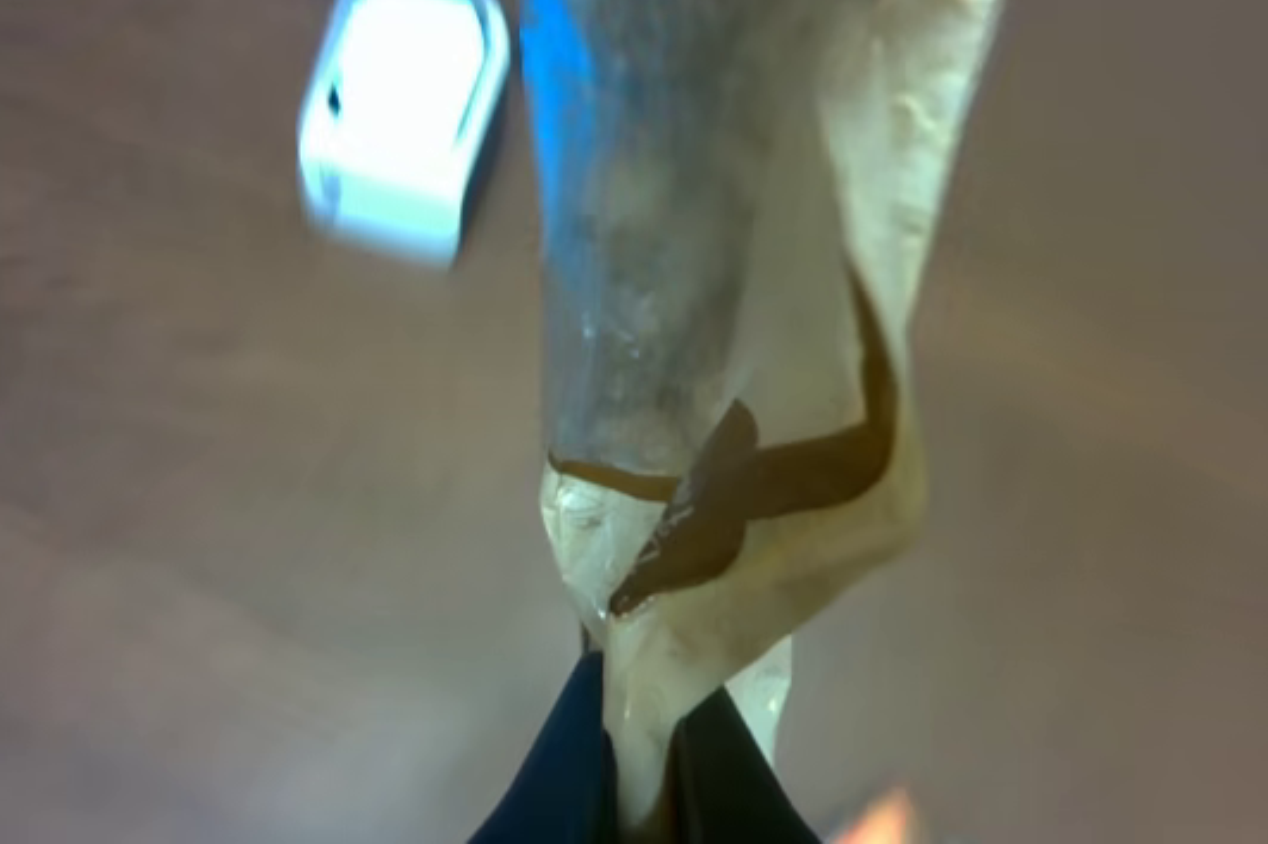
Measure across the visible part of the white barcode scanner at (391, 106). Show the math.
Physical size ≈ 9.5 cm
Endpoints: (311, 84), (488, 134)
Size in pixels = √((488 − 311)² + (134 − 84)²) = 184 px
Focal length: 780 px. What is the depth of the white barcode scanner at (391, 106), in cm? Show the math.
Depth = focal length × physical size ÷ size in pixels = 780 × 9.5 ÷ 184 = 40.3 cm
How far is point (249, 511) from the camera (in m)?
0.378
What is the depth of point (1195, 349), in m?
0.538
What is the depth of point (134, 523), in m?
0.365
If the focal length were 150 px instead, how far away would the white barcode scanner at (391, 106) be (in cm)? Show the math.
Depth = focal length × physical size ÷ size in pixels = 150 × 9.5 ÷ 184 = 7.7 cm
